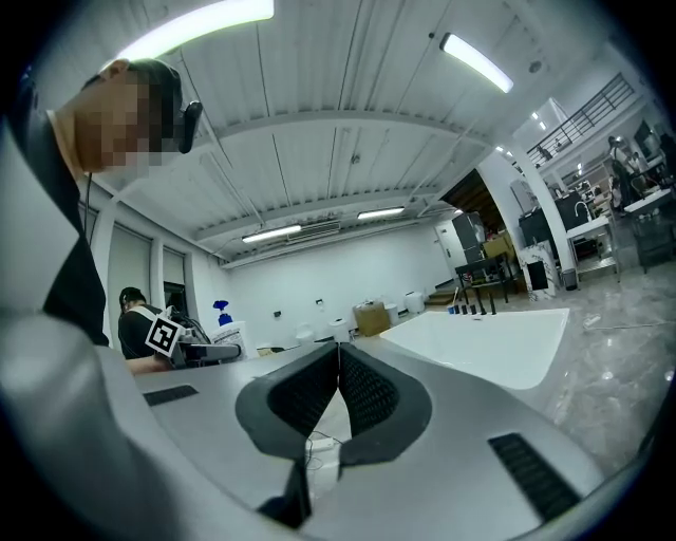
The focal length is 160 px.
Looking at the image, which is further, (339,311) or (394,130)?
(339,311)

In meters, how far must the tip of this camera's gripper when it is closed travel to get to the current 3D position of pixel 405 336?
1.736

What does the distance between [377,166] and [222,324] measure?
2.962 meters

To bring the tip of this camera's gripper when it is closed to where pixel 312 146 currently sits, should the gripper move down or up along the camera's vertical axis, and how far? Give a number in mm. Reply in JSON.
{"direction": "up", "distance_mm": 1559}

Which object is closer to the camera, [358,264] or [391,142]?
[391,142]

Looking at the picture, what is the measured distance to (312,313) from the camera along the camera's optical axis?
13.342 feet

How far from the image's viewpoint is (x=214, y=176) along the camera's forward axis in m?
1.644

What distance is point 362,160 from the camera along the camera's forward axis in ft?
7.279

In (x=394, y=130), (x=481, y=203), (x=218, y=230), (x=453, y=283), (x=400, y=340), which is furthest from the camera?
(x=453, y=283)

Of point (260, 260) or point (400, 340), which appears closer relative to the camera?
point (400, 340)

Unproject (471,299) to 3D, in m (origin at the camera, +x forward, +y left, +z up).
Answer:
(3.053, -3.096, -0.825)

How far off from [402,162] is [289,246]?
3.100 meters

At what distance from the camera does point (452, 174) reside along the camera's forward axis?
3030mm

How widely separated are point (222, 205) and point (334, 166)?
1927 mm

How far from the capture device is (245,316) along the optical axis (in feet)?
12.484

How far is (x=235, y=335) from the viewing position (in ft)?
0.917

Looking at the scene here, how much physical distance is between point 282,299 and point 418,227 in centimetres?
490.6

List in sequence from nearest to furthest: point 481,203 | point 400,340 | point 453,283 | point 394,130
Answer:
point 400,340 < point 394,130 < point 481,203 < point 453,283

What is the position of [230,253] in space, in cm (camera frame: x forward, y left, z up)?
(394.6, 300.8, 31.2)

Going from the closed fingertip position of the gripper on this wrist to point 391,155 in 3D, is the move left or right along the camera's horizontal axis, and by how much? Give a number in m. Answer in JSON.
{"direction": "right", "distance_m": 0.858}

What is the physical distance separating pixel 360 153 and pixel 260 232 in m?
2.321

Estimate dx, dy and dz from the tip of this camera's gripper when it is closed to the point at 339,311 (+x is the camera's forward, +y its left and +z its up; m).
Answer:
(4.061, -0.025, -1.203)

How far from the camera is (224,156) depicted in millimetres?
1229

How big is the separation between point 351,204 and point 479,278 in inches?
130.27

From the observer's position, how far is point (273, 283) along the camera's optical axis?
13.467ft

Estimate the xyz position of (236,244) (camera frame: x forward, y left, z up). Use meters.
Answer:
(3.585, 2.576, 0.493)

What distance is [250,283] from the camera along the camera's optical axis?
4.017m
